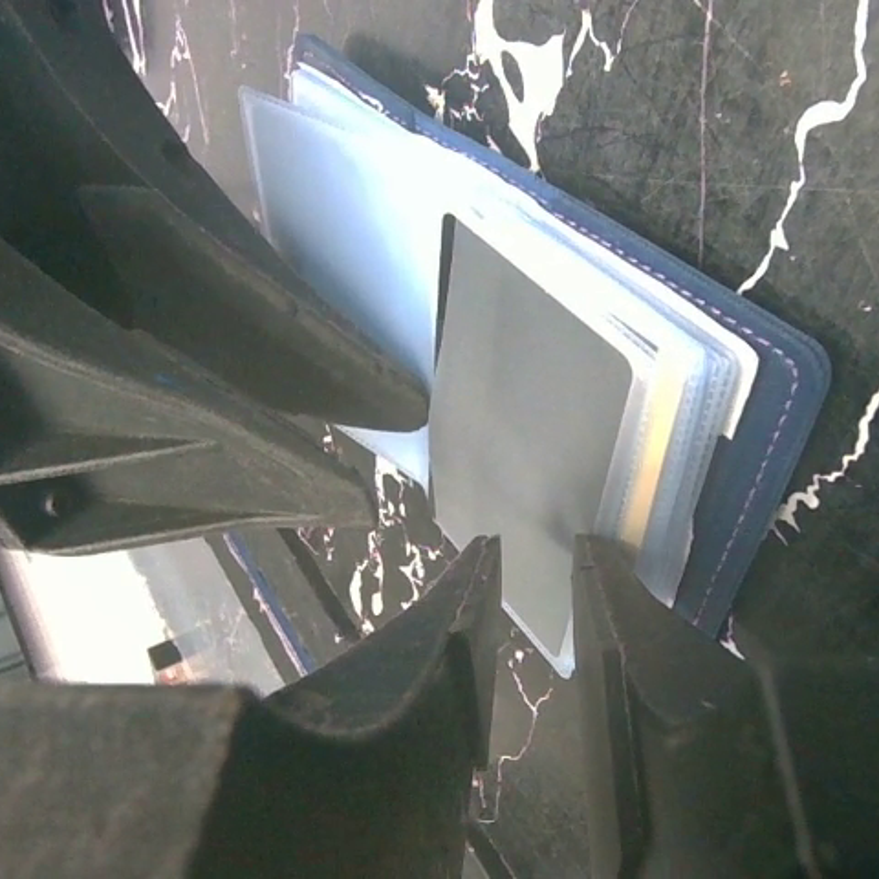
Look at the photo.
Is the grey card at (531, 385) less than 2 cm from where the fingers end? (Y/N)
N
